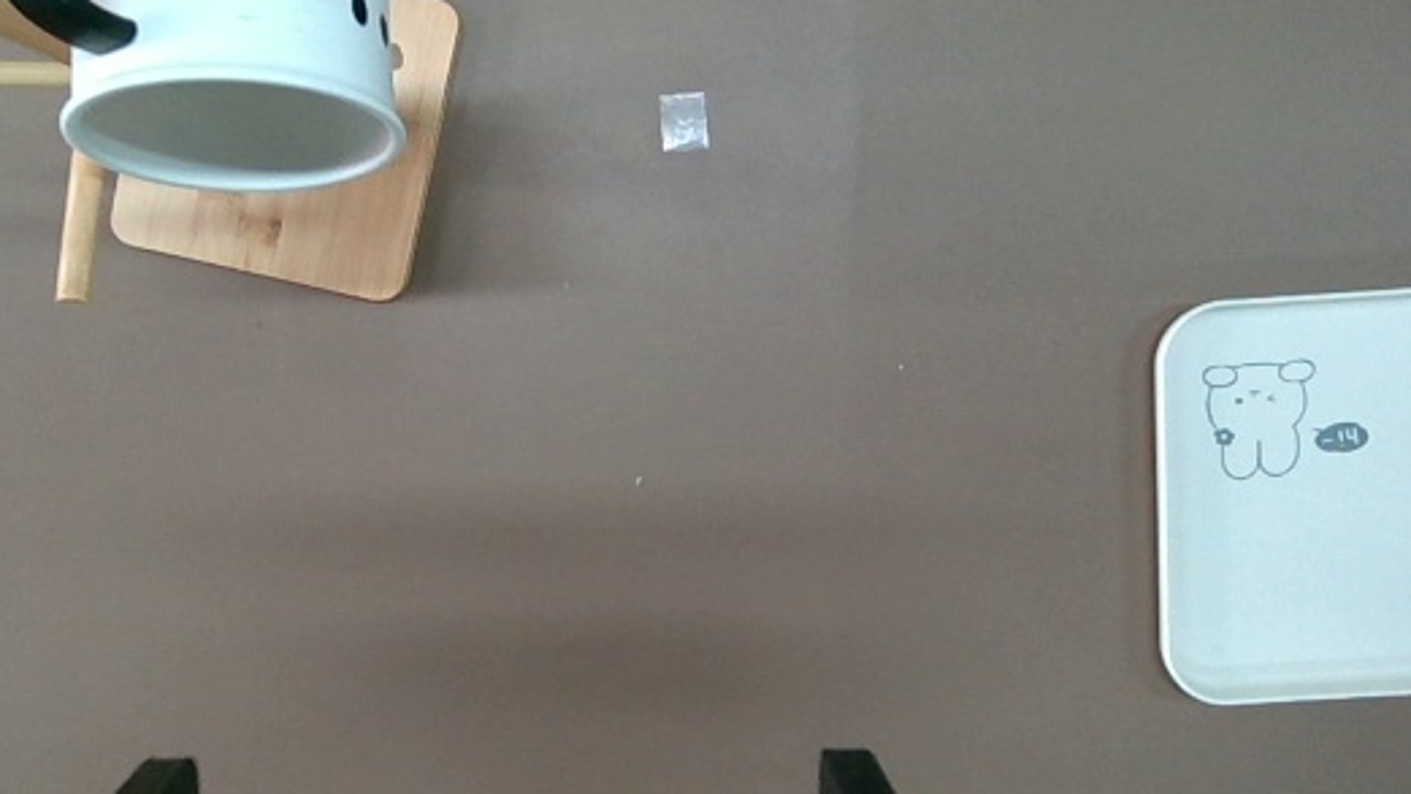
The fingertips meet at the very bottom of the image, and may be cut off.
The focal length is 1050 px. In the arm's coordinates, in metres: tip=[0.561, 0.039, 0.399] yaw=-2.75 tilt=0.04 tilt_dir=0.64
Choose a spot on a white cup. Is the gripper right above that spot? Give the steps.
White cup: at (228, 23)
Going straight down, the gripper lands at: (591, 421)
Gap right in the image ~ -0.082 m
Gap up in the image ~ 0.144 m
Image right, in the arm's axes = (cos(yaw), sin(yaw)) = (cos(-2.75), sin(-2.75)) = (-0.924, -0.382)
Image up, in the arm's axes = (-sin(yaw), cos(yaw)) = (0.382, -0.924)
Move = gap right * image right + gap up * image up = -0.082 * (-0.924, -0.382) + 0.144 * (0.382, -0.924) = (0.131, -0.102) m
Target = tip + move = (0.561, 0.039) + (0.131, -0.102) = (0.692, -0.063) m
Distance to move = sqrt(0.131**2 + (-0.102)**2) = 0.166 m
Lined up (within 0.02 m)? 0.166 >= 0.02, so no
